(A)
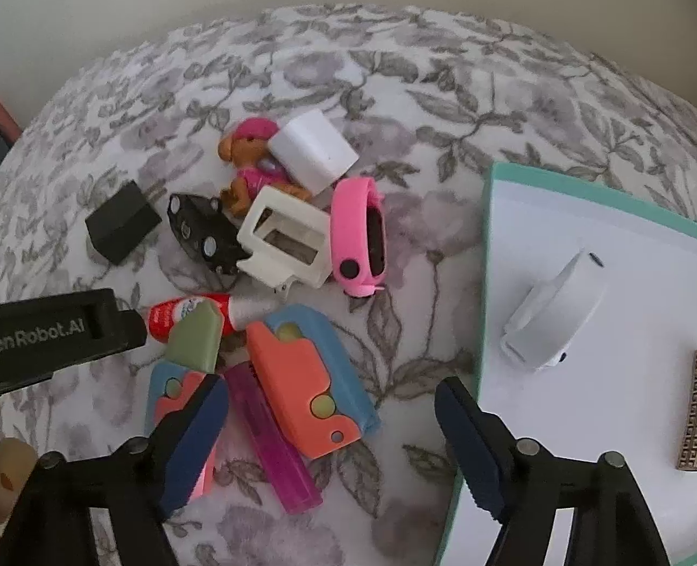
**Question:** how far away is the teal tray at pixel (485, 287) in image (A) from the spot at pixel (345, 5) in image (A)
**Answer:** 42.1 cm

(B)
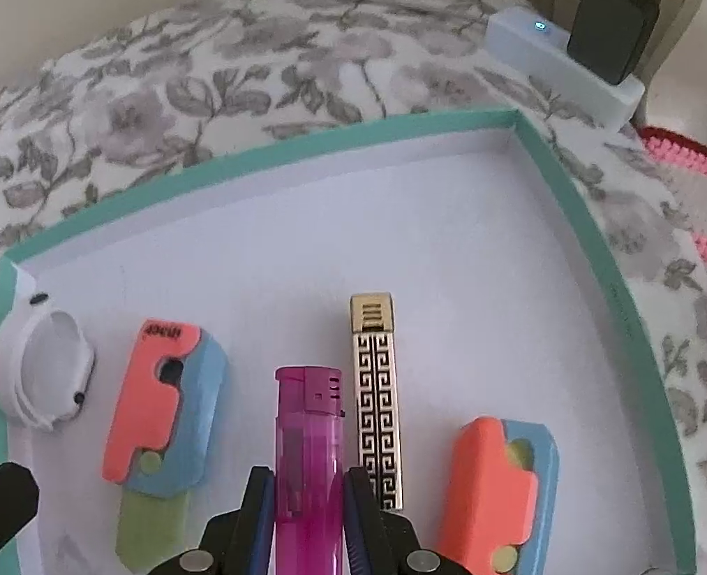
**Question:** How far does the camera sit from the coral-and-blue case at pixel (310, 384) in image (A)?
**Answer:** 13.8 cm

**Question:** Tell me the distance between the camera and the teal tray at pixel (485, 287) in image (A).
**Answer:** 13.8 cm

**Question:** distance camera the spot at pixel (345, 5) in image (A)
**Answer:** 32.6 cm

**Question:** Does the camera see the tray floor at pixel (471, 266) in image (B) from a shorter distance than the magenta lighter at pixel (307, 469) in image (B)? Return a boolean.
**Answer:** false

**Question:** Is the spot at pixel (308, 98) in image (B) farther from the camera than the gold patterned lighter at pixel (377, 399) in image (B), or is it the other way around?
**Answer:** the spot at pixel (308, 98) in image (B)

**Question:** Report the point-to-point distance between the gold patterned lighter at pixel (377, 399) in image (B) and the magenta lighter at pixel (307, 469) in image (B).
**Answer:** 4.2 cm

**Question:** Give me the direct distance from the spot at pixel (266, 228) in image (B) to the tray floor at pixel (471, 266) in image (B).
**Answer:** 9.7 cm

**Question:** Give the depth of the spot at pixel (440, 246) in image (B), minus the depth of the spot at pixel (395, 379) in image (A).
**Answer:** 4.2 cm

